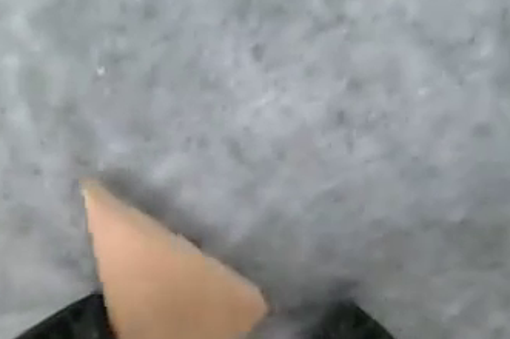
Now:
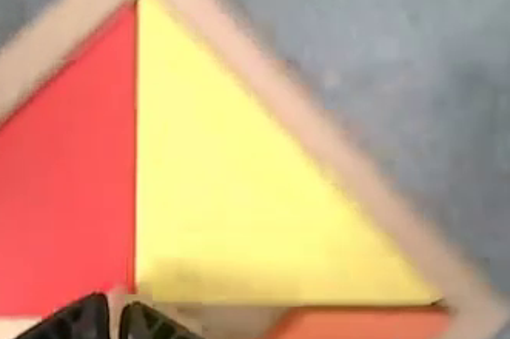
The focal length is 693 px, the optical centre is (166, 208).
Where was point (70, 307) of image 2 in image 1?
on the gripper
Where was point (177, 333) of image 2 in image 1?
on the gripper
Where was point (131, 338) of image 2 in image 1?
on the gripper
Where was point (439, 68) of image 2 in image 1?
out of view
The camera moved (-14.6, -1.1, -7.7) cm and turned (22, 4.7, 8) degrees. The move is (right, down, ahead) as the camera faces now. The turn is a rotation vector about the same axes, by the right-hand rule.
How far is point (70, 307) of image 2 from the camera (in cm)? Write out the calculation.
Match in image 1: it moves with the camera, so can't triangulate
Estimated depth ≈ 12.1 cm
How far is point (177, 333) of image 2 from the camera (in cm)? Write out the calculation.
Match in image 1: it moves with the camera, so can't triangulate
Estimated depth ≈ 11.8 cm
